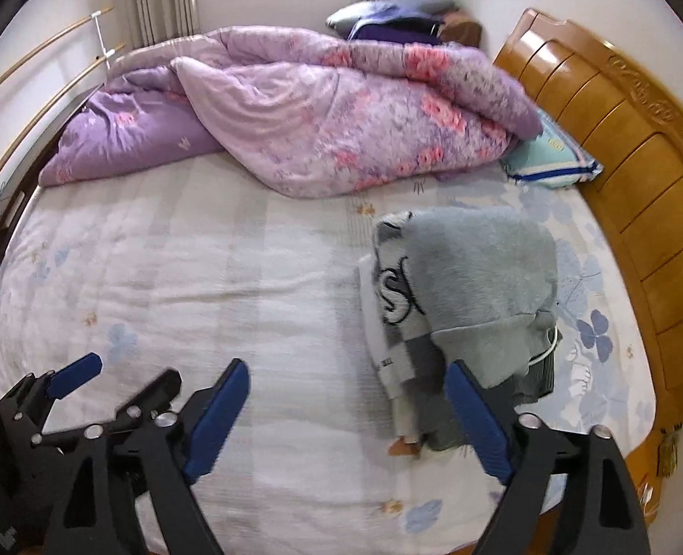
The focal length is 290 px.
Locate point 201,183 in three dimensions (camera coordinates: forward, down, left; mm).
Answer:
(592, -224, 331)

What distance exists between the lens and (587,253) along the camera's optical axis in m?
0.604

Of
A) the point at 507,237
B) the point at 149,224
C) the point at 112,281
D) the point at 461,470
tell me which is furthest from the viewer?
the point at 149,224

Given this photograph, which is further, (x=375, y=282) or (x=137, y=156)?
(x=137, y=156)

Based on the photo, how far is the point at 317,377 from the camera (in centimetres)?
42.2

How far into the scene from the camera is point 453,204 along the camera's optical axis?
0.624m

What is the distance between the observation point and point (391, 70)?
0.597 meters

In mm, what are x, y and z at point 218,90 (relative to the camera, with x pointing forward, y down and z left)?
(553, -469, 307)

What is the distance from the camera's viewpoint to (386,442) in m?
0.381

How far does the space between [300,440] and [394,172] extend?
1.773 feet

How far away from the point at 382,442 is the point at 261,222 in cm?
45.8

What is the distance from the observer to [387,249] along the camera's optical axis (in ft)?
1.265

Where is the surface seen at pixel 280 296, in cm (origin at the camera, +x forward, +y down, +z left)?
(48.3, 3.3, 10.4)

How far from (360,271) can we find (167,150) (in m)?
0.589

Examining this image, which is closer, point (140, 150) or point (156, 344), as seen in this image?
point (156, 344)

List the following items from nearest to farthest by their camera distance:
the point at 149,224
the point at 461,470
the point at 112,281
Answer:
1. the point at 461,470
2. the point at 112,281
3. the point at 149,224

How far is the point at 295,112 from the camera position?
0.581 meters

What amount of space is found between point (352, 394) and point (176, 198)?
566mm

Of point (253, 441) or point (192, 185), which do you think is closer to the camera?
point (253, 441)

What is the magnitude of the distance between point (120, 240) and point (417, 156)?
687 millimetres

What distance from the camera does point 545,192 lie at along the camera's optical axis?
0.692m

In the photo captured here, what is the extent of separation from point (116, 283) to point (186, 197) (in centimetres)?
25.2

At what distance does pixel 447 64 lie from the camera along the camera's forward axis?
1.658ft
